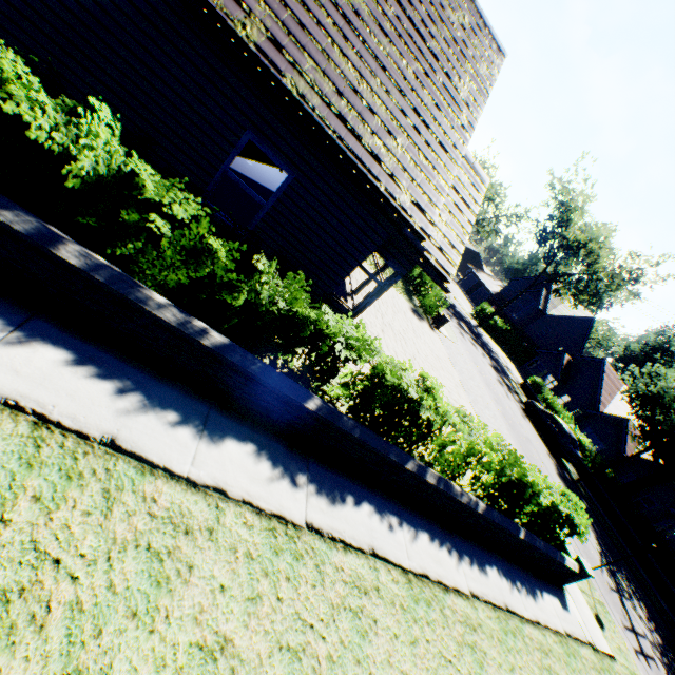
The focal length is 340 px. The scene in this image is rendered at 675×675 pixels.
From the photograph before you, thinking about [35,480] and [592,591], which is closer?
[35,480]

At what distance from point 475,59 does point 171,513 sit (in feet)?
36.3

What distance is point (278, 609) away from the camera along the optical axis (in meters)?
3.65

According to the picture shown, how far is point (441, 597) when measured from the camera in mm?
5625

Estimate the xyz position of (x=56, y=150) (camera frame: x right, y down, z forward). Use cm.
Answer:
(-290, -193, 348)

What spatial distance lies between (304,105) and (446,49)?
15.6 feet

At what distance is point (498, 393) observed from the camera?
2173 cm

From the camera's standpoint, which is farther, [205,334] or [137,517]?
[205,334]

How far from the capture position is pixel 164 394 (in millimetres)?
4277

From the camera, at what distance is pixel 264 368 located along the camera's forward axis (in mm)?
4820

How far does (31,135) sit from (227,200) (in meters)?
6.83

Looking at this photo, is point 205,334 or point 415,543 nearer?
point 205,334

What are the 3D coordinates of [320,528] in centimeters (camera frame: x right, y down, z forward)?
(-24, 268, 472)

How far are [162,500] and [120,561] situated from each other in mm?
617

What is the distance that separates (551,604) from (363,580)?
692 centimetres

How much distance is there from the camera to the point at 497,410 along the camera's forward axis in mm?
18297

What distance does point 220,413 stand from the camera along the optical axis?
473cm

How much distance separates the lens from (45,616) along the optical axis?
245 cm

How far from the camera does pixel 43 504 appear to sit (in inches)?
111

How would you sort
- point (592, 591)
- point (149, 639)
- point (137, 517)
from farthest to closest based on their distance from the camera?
point (592, 591) > point (137, 517) > point (149, 639)

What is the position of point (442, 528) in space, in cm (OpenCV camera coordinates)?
(217, 395, 696)

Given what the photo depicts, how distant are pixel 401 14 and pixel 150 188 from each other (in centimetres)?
645

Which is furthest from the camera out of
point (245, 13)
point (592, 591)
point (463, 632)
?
point (592, 591)
